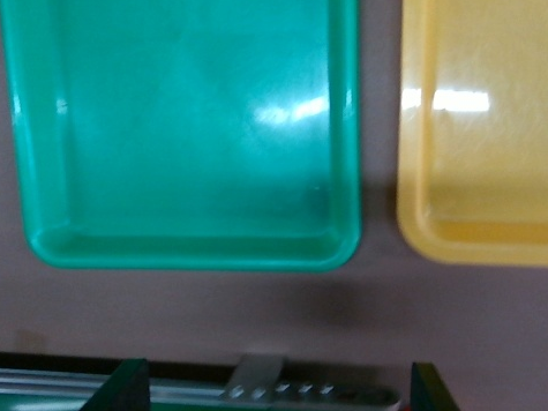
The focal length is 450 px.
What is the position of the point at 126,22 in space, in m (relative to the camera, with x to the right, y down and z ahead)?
(-0.108, -0.135, 0.341)

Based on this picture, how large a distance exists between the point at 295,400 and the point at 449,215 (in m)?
0.165

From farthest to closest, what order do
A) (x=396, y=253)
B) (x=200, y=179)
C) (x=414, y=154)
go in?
(x=200, y=179), (x=396, y=253), (x=414, y=154)

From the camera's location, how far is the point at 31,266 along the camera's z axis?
1.262 feet

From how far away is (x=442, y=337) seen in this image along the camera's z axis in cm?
32.3

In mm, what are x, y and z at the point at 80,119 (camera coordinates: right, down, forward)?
(-149, -66, 359)

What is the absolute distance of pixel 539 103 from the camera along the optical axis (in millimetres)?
290

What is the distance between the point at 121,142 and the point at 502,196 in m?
0.286

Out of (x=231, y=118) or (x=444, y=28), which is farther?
(x=231, y=118)

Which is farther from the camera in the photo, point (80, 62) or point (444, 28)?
point (80, 62)

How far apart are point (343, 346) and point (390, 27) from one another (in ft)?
0.776

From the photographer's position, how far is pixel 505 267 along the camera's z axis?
0.308m

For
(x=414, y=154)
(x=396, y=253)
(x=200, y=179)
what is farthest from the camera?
(x=200, y=179)

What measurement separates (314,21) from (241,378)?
0.843 feet

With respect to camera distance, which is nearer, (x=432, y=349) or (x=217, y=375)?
(x=432, y=349)

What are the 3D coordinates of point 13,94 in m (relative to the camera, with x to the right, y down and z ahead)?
(-0.189, -0.081, 0.342)

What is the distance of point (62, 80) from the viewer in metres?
0.357

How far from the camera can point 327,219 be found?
0.329 metres

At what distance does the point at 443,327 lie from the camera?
32.2 cm

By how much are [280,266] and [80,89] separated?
0.674 feet

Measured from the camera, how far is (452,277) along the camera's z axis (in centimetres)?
31.6

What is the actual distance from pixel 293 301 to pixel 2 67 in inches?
11.43

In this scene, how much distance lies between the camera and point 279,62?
12.64 inches
